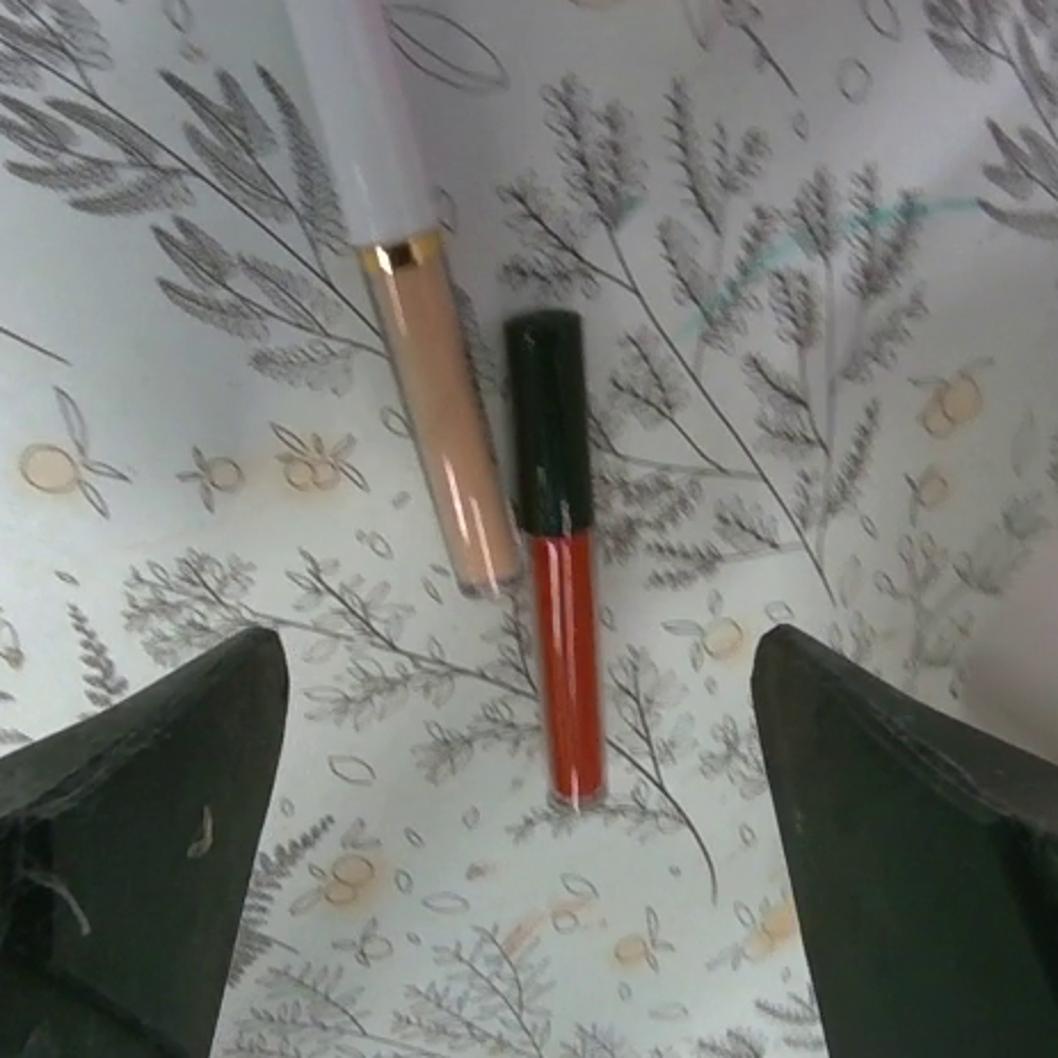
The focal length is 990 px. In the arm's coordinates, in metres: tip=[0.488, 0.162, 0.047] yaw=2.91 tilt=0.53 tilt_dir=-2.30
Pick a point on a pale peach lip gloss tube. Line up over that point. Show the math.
Pale peach lip gloss tube: pixel (403, 291)
Where the gripper would land: (474, 557)
Gap right in the picture ≈ -0.010 m
Gap up in the picture ≈ 0.047 m
Picture right, in the arm's axes = (cos(yaw), sin(yaw)) = (cos(2.91), sin(2.91)) = (-0.973, 0.230)
Picture up, in the arm's axes = (-sin(yaw), cos(yaw)) = (-0.230, -0.973)
Move = gap right · picture right + gap up · picture up = -0.010 · (-0.973, 0.230) + 0.047 · (-0.230, -0.973) = (-0.001, -0.048) m
Target = tip + move = (0.488, 0.162) + (-0.001, -0.048) = (0.487, 0.114) m
Distance to move = √((-0.001)² + (-0.048)²) = 0.048 m
Already lined up (within 0.02 m)? 0.048 ≥ 0.02, so no
